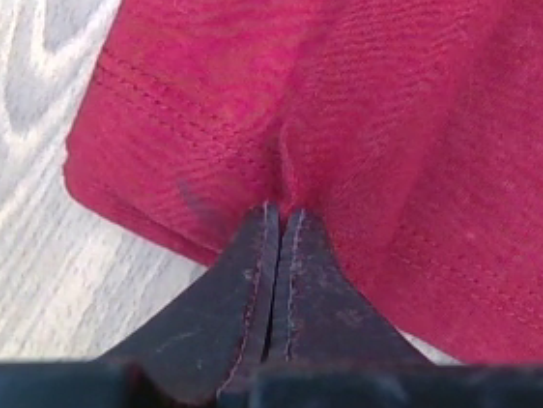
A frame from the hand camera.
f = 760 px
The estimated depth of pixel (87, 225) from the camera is 203 millimetres.
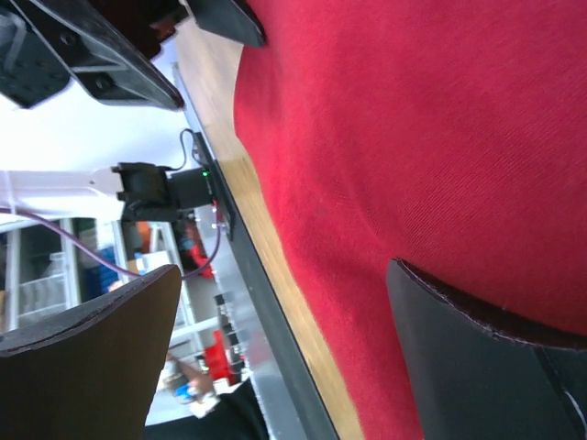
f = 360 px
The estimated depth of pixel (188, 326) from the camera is 2126 millimetres.
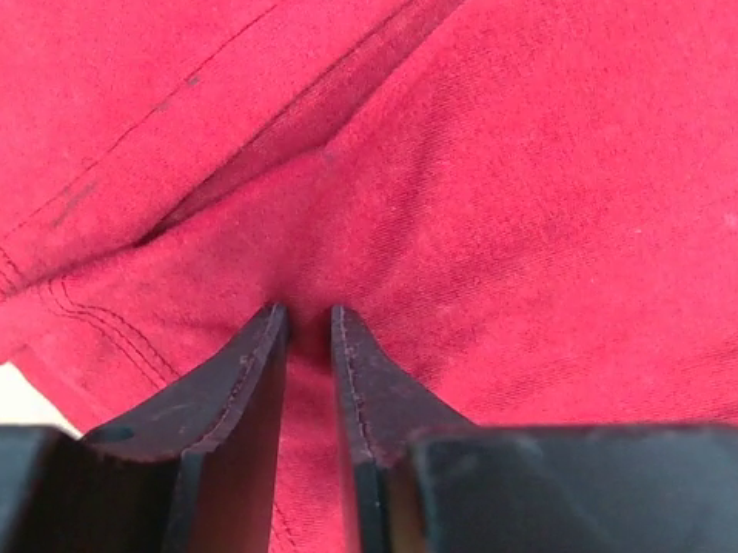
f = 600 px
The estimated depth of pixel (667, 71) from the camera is 123 millimetres.
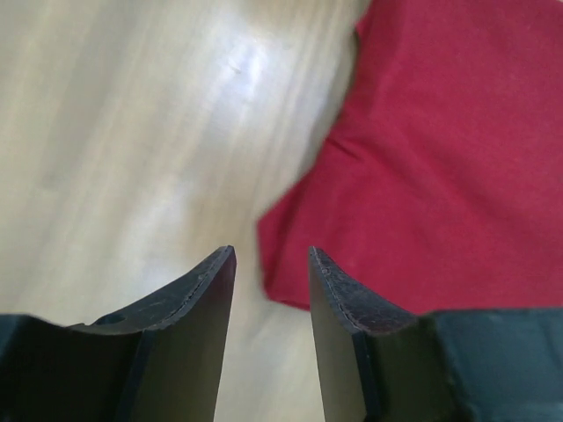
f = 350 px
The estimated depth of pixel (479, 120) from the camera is 226 millimetres.
